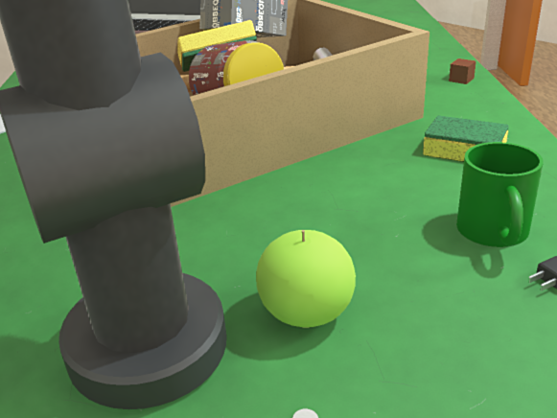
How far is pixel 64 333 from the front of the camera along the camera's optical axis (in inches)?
19.29

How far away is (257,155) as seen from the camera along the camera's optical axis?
75.0 cm

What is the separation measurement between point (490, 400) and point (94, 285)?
30.0cm

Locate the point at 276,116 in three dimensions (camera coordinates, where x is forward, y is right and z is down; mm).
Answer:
(740, -3, -111)

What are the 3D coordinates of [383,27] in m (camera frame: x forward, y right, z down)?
(0.862, 0.144, -0.250)

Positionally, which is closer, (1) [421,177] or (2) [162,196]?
(2) [162,196]

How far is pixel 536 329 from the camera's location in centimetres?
52.2

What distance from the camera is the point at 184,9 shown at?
136.1 centimetres

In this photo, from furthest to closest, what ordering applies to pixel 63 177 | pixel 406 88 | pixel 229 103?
pixel 406 88 → pixel 229 103 → pixel 63 177

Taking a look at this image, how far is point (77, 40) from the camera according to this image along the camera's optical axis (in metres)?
0.35

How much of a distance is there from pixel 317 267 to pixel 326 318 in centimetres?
4.6

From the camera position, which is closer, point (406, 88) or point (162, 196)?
point (162, 196)

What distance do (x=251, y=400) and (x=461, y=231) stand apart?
0.29 meters

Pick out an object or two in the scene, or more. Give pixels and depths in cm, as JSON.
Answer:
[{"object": "mug", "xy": [498, 193], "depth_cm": 58.6}, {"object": "box", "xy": [243, 3], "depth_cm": 86.9}, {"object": "block", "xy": [462, 71], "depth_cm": 96.0}]

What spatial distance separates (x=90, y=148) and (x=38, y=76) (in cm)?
5.3

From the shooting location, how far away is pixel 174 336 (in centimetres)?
48.0

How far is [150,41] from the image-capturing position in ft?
2.99

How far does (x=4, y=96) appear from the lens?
1.209ft
